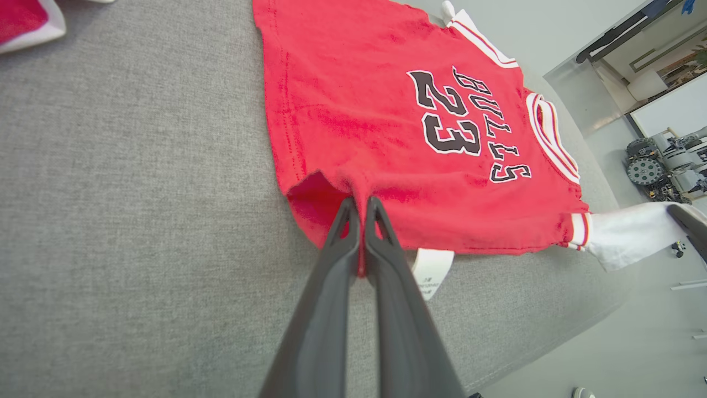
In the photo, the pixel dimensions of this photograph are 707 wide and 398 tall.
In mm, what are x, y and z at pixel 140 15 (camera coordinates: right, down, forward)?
(-133, -109, 161)

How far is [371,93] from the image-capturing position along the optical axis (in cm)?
23.5

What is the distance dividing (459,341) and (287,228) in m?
0.154

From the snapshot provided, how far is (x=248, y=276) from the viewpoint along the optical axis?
0.464 ft

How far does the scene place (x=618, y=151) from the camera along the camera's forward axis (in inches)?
92.58

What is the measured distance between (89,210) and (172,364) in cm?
7.9

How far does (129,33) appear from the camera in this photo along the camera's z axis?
0.502 ft

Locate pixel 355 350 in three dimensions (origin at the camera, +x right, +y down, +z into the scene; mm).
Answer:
(2, 95, 158)

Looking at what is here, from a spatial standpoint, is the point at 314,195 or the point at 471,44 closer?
the point at 314,195

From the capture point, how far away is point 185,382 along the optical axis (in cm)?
11.8

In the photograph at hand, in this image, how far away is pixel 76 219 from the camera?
114 millimetres

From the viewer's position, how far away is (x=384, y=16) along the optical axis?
29.0 cm

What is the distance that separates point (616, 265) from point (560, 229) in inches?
2.69

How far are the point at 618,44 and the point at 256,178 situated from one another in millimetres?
5120

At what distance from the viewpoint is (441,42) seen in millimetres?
342

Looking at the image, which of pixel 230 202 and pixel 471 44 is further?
pixel 471 44

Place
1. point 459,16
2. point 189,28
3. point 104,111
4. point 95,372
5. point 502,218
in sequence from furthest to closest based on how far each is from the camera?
1. point 459,16
2. point 502,218
3. point 189,28
4. point 104,111
5. point 95,372

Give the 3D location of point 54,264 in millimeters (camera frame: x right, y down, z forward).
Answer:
(-125, 31, 106)

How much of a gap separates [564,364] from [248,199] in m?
1.029

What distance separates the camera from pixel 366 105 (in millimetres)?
226

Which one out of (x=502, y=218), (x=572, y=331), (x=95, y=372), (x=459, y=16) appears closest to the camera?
(x=95, y=372)

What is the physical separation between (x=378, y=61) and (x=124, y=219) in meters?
0.233

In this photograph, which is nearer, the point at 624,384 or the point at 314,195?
the point at 314,195
